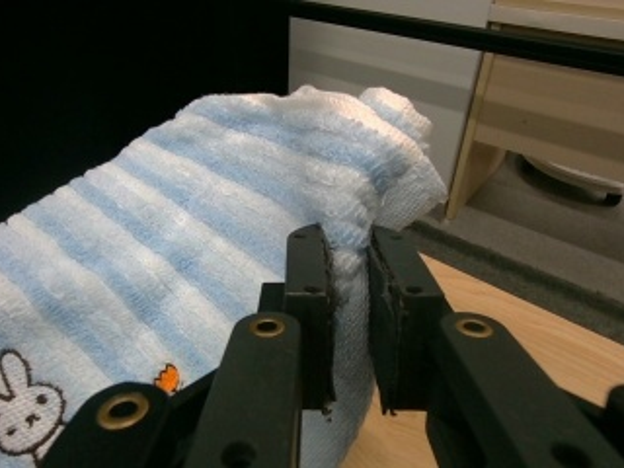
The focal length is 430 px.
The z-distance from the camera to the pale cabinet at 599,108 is 111.7 centimeters.
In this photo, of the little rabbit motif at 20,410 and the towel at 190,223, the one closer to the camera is the little rabbit motif.
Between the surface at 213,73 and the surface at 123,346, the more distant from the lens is the surface at 213,73.
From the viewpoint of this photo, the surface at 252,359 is 6.2 centimeters away.
